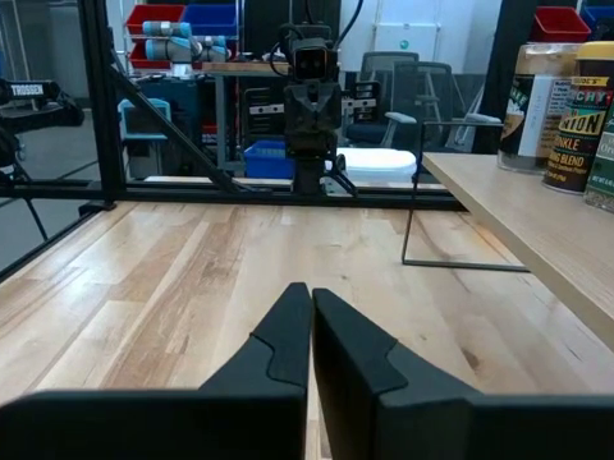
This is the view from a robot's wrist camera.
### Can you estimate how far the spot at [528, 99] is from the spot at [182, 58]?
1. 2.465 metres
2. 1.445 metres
1

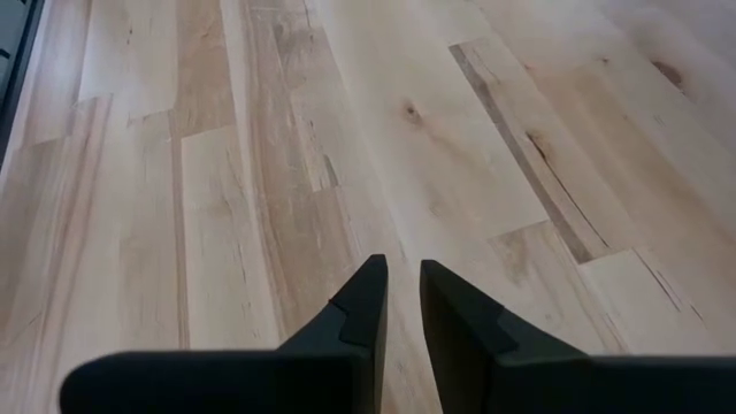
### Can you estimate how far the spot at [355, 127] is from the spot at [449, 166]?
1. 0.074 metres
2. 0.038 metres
1

